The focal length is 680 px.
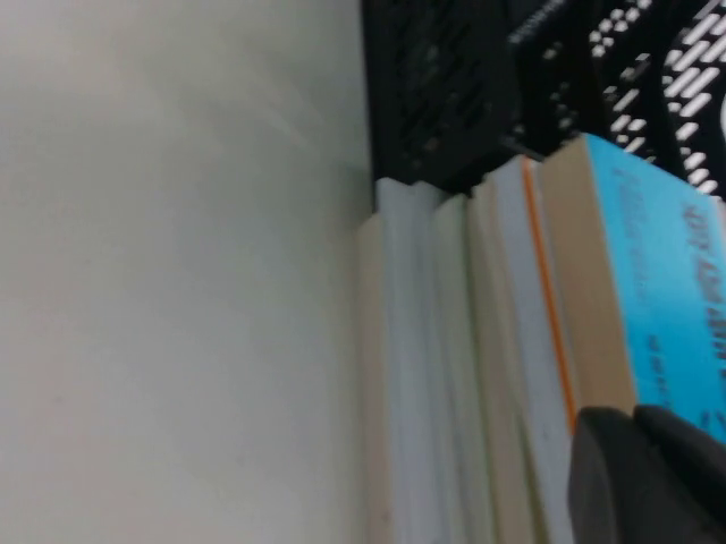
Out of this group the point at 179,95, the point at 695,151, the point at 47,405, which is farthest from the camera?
the point at 695,151

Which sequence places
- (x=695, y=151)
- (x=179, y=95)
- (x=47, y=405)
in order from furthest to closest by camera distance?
(x=695, y=151)
(x=179, y=95)
(x=47, y=405)

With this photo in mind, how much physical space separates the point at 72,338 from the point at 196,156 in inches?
4.55

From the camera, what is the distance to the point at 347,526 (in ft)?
1.024

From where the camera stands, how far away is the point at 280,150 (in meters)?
0.379

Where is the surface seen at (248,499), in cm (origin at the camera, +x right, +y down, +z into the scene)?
(-4.6, 9.1, 28.6)

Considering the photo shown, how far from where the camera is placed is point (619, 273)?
0.262m

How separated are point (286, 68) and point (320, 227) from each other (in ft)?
0.346

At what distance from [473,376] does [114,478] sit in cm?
15.3

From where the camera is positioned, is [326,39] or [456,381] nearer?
[456,381]

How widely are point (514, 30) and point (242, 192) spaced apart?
174 millimetres

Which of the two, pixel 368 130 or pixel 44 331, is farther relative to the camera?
pixel 368 130

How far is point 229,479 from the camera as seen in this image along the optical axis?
0.285 metres

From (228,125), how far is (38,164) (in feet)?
0.346

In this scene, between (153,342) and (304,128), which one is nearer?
(153,342)

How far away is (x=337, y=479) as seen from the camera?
318 mm

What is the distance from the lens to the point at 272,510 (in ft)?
0.956

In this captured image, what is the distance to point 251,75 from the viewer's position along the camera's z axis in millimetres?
388

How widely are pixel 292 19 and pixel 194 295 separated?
21.1cm

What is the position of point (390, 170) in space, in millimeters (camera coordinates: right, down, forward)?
(19, -66, 404)

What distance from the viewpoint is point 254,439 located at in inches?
11.78

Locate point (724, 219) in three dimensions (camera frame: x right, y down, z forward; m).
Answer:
(0.186, -0.032, 0.352)

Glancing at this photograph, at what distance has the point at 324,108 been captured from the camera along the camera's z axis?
41.8 cm
